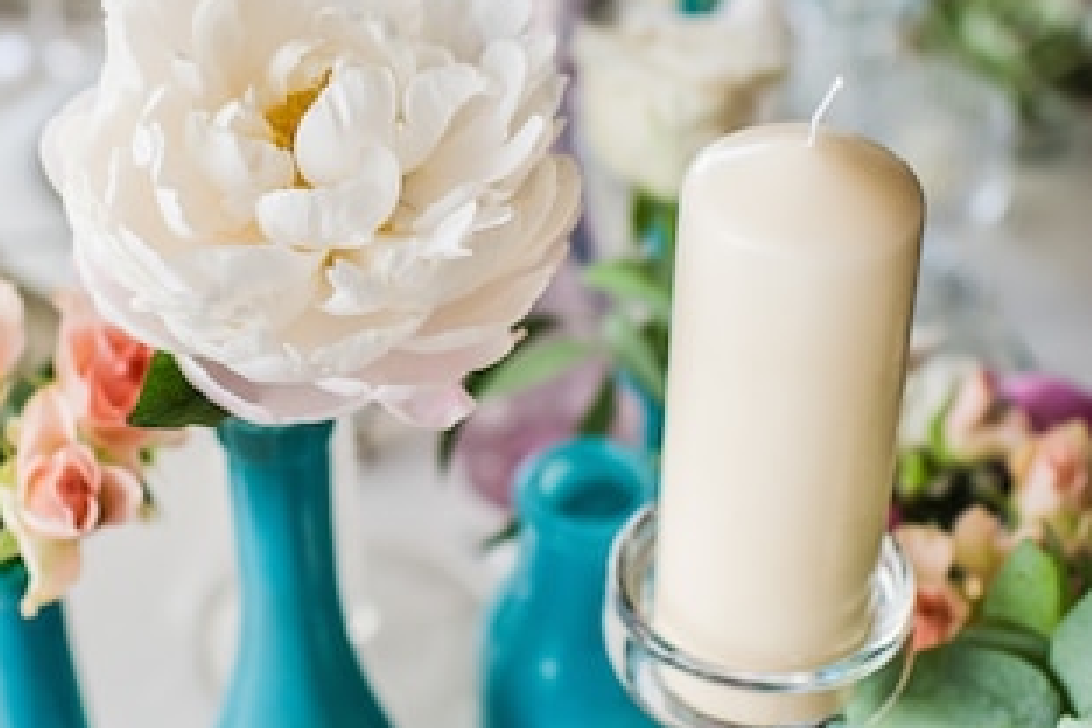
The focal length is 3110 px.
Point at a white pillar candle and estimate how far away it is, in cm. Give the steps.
Location: (782, 390)
Edges: (754, 670), (810, 124)
Size in the image = √((810 - 754)² + (670 - 124)²) = 549 px
True size ≈ 13.0 cm
Distance from the camera = focal length × true size / size in the image = 3110 × 13.0 / 549 = 73.6 cm
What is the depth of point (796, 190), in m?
0.710
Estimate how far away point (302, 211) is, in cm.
72.6
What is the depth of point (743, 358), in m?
0.730
